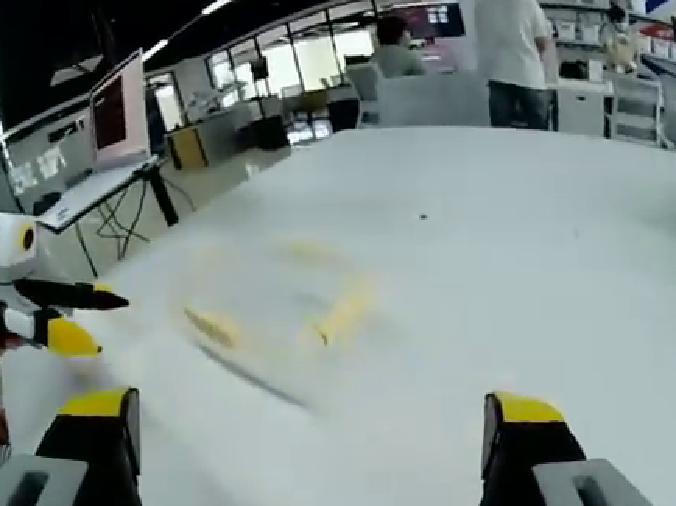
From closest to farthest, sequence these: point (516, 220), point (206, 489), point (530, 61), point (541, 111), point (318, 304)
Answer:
point (206, 489)
point (318, 304)
point (516, 220)
point (530, 61)
point (541, 111)

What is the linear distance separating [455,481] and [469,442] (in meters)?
0.031

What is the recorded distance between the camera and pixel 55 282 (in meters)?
0.264

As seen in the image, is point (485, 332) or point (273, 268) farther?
point (273, 268)

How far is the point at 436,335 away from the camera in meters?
0.278

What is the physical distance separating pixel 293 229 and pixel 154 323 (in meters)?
0.254

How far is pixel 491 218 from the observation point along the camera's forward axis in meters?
0.427

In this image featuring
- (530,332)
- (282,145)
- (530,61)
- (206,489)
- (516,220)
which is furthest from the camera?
(282,145)

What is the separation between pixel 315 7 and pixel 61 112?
4.691m

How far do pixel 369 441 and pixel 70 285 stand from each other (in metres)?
0.341

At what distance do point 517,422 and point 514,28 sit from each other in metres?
2.601

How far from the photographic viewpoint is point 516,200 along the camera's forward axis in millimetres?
459

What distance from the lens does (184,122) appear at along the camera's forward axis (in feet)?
15.916

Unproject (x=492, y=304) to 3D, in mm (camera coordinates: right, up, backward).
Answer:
(151, -49, -294)

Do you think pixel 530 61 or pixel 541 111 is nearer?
pixel 530 61

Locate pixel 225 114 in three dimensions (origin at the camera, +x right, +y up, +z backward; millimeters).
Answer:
(-1737, 2196, -4661)

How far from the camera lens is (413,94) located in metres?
1.265

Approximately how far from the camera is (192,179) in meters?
4.158

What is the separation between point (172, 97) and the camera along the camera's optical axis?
510.9cm

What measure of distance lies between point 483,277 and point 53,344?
41.0cm

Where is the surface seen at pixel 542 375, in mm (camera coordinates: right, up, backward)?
(165, -96, -213)

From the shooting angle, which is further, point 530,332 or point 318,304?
point 318,304

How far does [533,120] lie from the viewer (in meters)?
1.991
